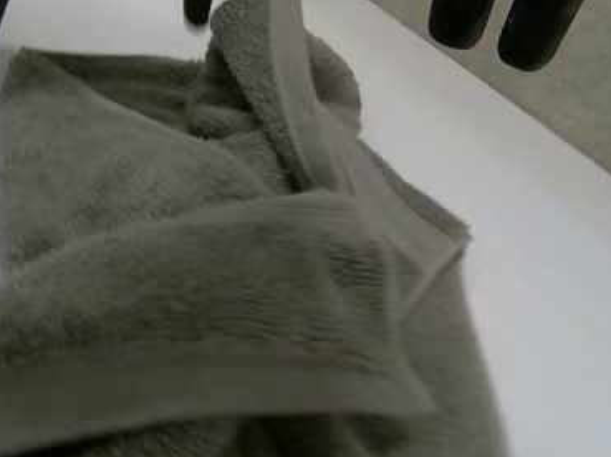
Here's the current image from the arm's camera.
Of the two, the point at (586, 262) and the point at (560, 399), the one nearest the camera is the point at (560, 399).
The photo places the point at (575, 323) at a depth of 42.1 centimeters.
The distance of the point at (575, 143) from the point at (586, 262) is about 24.6 centimeters.
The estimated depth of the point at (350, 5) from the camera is 80.6 centimeters.
